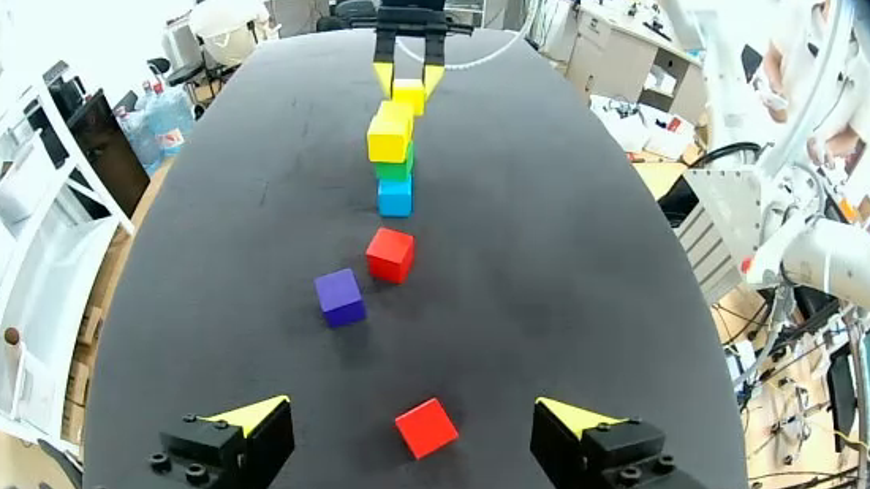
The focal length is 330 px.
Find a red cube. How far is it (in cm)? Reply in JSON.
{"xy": [389, 250], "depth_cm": 26.4}
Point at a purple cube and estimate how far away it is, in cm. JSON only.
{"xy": [340, 301], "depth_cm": 24.0}
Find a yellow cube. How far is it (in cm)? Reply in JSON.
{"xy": [389, 132], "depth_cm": 25.2}
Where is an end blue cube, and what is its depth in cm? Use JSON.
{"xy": [393, 193], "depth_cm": 29.7}
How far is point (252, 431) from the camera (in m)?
0.077
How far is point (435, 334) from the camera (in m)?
0.258
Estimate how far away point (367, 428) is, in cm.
21.9
